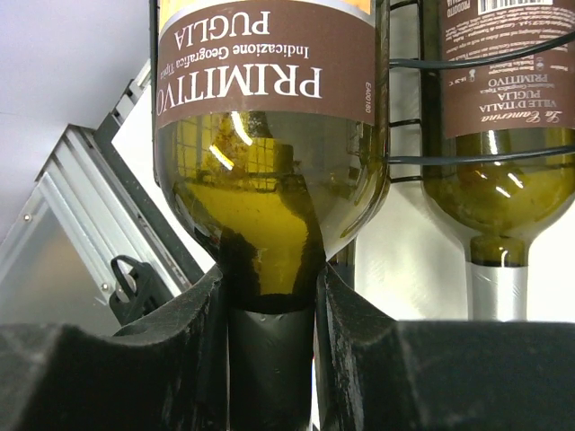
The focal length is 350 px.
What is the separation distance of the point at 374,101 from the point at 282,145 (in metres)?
0.033

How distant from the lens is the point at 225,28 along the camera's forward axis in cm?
8.8

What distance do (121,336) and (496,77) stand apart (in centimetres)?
17.6

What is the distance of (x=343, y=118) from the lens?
0.095 metres

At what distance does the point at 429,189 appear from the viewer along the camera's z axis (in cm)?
19.0

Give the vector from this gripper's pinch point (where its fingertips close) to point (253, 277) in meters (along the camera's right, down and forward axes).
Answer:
(-0.005, -0.001, -0.041)

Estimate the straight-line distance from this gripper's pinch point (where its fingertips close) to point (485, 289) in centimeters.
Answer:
11.1

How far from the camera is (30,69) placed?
334 millimetres

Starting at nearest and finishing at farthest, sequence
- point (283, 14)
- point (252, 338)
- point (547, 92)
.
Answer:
point (283, 14)
point (252, 338)
point (547, 92)

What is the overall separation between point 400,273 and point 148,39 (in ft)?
1.176

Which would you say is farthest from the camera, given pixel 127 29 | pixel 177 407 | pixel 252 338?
pixel 127 29

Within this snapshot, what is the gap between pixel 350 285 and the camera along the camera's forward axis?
22.3 cm

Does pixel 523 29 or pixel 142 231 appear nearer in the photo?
pixel 523 29

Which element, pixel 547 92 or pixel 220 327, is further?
pixel 547 92

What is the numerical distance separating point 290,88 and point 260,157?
0.019 metres

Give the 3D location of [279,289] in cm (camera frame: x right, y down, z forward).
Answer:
(-0.3, 2.2, 10.8)

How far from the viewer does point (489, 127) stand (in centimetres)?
15.8

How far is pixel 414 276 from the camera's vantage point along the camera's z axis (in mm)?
251

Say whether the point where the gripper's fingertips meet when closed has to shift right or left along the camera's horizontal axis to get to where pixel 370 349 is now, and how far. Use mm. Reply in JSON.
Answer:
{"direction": "right", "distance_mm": 18}

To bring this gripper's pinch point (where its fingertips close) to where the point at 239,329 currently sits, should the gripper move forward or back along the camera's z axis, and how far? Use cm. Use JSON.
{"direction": "back", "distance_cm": 3.7}

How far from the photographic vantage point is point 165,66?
0.099m

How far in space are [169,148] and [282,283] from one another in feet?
0.171

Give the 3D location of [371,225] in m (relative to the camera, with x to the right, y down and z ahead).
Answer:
(0.061, 0.006, 0.265)

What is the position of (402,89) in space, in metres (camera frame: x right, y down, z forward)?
(0.082, -0.093, 0.254)

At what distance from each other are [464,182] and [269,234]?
117 mm

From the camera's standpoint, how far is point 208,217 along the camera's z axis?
0.102 m
